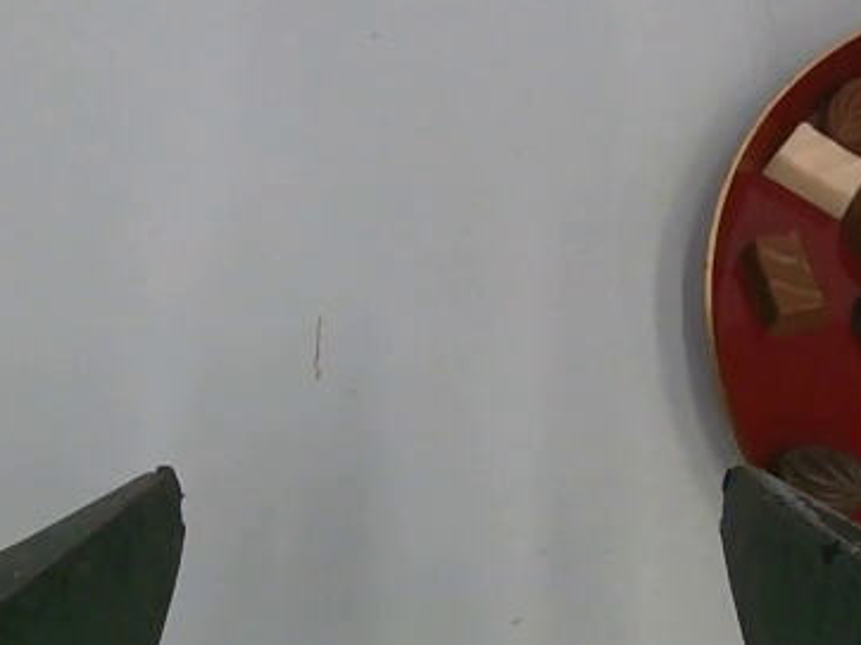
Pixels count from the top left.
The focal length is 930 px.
Q1. If the camera rolled a half turn around its lens axis, which side of the image would the white block at [819, 170] be on, right or left?
(A) right (B) left
A1. B

Q2. If a spotlight crossed the photo starting at the left edge, would it light the white block at [819, 170] after or before lighting the centre?
(A) after (B) before
A2. A

